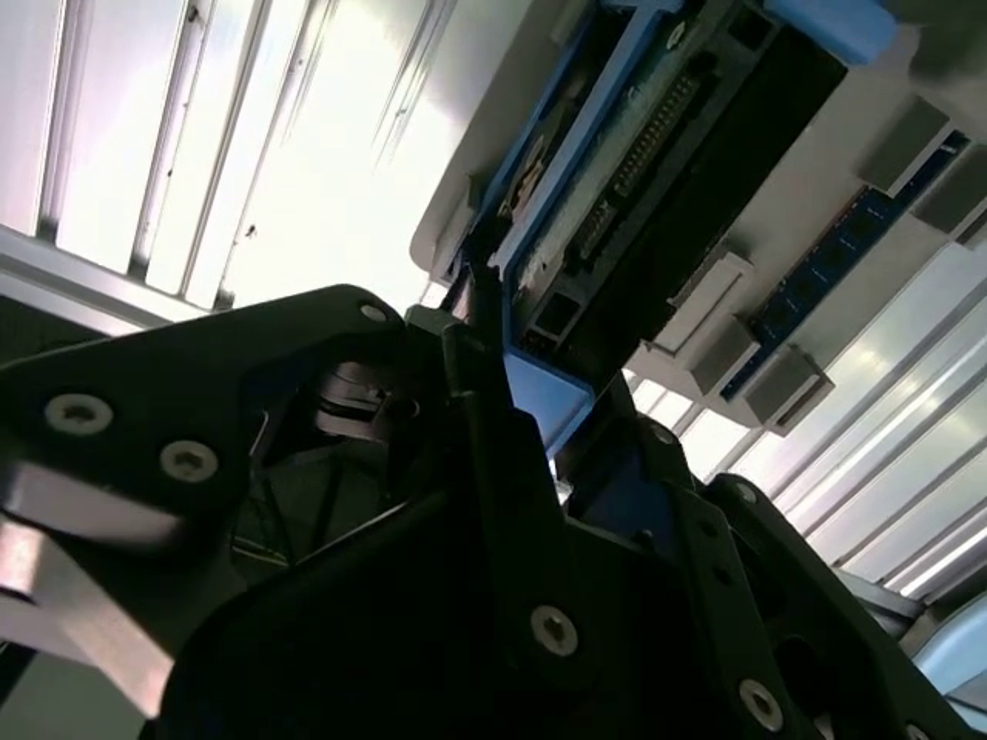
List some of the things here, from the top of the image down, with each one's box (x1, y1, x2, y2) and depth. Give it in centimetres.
1. light blue plastic object: [504, 348, 595, 458]; 11.9 cm
2. light blue plastic object: [913, 595, 987, 694]; 38.3 cm

